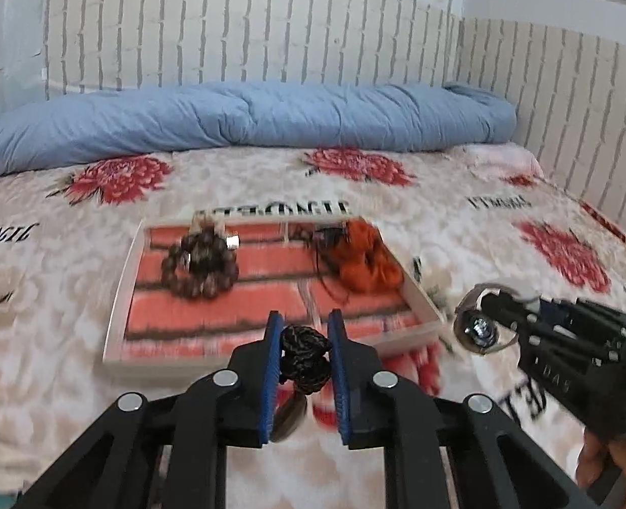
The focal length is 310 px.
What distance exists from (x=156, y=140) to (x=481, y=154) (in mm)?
978

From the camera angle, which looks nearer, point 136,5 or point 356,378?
point 356,378

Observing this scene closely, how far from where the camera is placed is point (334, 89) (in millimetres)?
929

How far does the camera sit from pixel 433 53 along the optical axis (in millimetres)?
1178

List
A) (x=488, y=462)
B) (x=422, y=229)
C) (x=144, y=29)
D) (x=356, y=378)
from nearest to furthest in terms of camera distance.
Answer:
(x=488, y=462) < (x=356, y=378) < (x=422, y=229) < (x=144, y=29)

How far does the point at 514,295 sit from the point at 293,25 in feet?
3.964

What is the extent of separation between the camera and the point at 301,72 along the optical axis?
1.087m

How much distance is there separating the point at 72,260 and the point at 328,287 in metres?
0.354

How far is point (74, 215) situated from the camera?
1.408 feet

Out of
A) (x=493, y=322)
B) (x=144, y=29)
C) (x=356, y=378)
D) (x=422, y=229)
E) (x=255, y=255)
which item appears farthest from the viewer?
(x=144, y=29)

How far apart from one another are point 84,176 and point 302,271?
0.578 meters

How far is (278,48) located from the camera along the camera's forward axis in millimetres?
1000

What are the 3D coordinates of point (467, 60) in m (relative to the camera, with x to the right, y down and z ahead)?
(0.752, -0.919, 1.153)

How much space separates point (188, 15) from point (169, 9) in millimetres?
79

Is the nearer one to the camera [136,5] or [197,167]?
[197,167]

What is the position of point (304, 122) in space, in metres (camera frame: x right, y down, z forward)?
(-0.021, -0.353, 0.788)

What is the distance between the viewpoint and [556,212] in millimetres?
724

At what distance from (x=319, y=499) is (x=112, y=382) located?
20.2cm

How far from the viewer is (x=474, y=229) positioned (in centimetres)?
55.1

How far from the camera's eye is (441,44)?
1.156 meters

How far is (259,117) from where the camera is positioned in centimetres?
75.2

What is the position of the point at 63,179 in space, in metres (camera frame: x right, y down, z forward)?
(-0.587, -0.173, 0.546)

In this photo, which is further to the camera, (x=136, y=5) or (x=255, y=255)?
(x=136, y=5)
